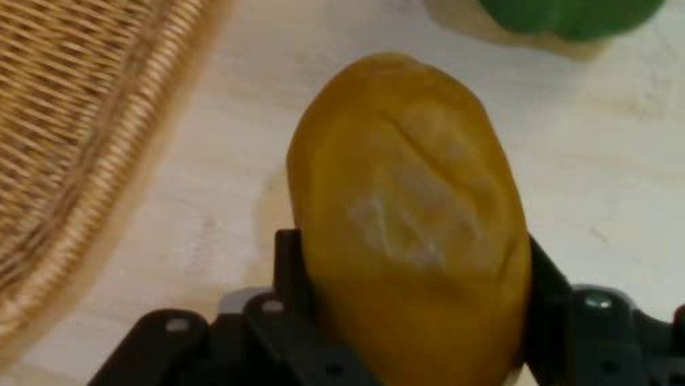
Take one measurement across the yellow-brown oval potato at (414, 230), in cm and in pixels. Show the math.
Physical size ≈ 4.2 cm
Edge pixels: (304, 258), (520, 205)
Size in pixels = √((520 − 304)² + (258 − 205)²) = 222 px
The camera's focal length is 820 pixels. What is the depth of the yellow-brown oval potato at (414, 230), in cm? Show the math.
Depth = focal length × physical size ÷ size in pixels = 820 × 4.2 ÷ 222 = 15.5 cm
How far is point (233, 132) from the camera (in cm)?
31.8
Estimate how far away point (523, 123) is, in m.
0.298
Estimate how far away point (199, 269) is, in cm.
30.5
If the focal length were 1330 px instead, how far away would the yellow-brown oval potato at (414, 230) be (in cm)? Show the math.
Depth = focal length × physical size ÷ size in pixels = 1330 × 4.2 ÷ 222 = 25.2 cm
